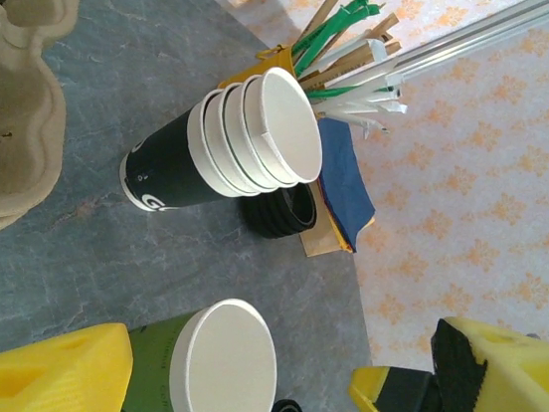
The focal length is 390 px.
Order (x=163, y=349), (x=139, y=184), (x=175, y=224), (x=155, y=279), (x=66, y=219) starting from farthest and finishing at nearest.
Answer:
(x=175, y=224)
(x=155, y=279)
(x=139, y=184)
(x=66, y=219)
(x=163, y=349)

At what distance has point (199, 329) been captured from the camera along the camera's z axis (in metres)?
0.23

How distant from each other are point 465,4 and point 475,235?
415mm

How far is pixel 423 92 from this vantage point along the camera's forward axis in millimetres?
793

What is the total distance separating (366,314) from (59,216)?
25.44 inches

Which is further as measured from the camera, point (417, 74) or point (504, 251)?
point (417, 74)

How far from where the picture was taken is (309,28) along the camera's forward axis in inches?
17.24

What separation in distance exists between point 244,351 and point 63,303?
0.430 feet

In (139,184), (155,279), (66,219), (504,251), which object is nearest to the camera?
(66,219)

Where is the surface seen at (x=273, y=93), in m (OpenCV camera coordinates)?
(-0.001, -0.082, 0.281)

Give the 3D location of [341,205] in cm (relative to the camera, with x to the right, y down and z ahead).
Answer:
(10.1, -0.1, 58.9)

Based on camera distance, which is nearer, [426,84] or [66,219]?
[66,219]

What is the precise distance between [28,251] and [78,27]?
0.20 m

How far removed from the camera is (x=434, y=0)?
26.00 inches

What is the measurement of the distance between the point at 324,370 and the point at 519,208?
441 millimetres

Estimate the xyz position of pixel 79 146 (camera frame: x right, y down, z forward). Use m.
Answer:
(-0.157, -0.048, 0.314)

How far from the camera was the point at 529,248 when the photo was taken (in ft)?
2.17

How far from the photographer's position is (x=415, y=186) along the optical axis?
77.8 cm

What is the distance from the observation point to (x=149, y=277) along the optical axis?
13.53 inches

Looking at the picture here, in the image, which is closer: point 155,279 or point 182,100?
point 155,279

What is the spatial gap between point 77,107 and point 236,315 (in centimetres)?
21.4

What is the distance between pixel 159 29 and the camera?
17.15 inches

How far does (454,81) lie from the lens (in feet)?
2.51
